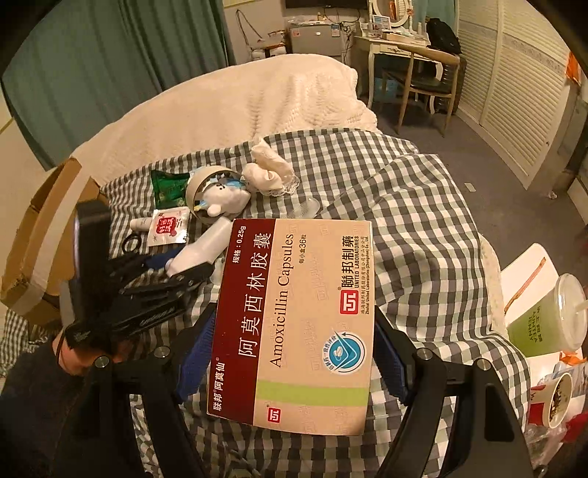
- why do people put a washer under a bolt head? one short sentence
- It spreads the clamping load and protects the surface underneath.
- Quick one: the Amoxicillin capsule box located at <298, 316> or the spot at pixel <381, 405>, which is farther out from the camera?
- The spot at pixel <381, 405>
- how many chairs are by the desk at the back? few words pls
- Just one chair
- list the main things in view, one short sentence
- There's a medicine box, a checkered cloth, a cream blanket, a cardboard box, a black gripper, a green curtain, and a desk with a chair.
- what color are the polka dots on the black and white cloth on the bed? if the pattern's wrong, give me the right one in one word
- Checkered
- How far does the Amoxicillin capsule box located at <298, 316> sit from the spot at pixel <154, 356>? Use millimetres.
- ~60 mm
